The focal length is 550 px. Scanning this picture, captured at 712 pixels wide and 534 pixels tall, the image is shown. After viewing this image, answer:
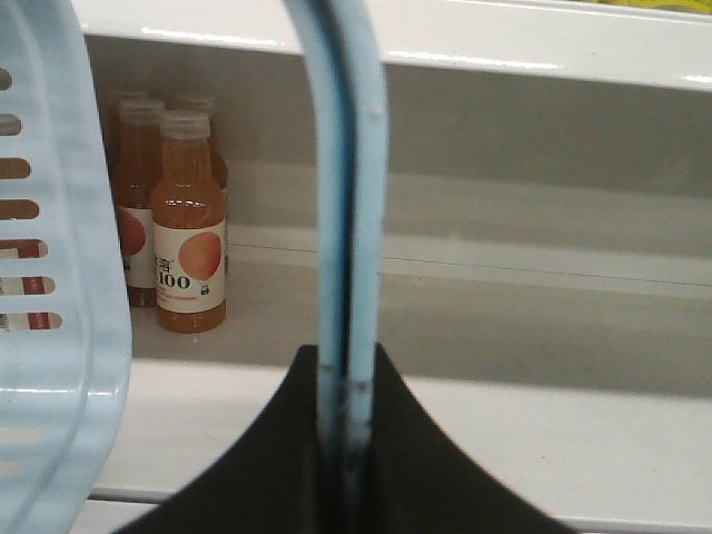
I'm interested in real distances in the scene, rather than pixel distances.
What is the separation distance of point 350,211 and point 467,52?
189mm

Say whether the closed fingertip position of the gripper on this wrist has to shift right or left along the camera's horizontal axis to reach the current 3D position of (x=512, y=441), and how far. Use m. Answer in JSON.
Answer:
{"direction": "right", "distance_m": 0.127}

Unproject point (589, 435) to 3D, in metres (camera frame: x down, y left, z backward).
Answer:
(0.148, -0.189, -0.424)

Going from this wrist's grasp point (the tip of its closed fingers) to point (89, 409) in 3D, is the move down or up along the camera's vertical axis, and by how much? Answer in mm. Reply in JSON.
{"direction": "down", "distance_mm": 46}

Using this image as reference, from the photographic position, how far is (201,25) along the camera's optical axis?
0.22 m

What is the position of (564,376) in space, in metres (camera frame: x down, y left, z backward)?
(0.118, -0.197, -0.489)

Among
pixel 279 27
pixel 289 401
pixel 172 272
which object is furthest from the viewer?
pixel 172 272

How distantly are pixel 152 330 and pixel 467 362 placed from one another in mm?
283

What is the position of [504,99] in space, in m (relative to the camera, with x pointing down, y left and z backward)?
(-0.147, -0.166, -0.562)

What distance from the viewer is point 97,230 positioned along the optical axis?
0.795ft

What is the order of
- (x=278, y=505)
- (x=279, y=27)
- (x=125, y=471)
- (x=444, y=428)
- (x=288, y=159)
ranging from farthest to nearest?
(x=288, y=159)
(x=444, y=428)
(x=125, y=471)
(x=279, y=27)
(x=278, y=505)

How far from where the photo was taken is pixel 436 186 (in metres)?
0.62

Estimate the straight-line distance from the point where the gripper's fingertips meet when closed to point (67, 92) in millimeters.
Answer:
173

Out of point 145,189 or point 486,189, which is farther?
point 486,189

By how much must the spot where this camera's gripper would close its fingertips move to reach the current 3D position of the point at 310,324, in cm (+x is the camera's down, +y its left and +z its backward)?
(4.8, 3.0, -40.4)

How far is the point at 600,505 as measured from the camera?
0.37 m

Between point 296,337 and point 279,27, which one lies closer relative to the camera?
point 279,27

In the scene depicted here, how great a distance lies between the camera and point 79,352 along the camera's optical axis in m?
0.25

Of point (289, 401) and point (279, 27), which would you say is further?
point (279, 27)

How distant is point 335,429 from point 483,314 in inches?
19.96

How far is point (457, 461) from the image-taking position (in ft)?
0.26

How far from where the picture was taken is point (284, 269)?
0.61 m

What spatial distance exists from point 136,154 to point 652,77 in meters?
0.39

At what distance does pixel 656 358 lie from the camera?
52.4 centimetres

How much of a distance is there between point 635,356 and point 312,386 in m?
0.52

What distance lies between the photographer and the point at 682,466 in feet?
1.32

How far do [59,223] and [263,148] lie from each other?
0.35 m
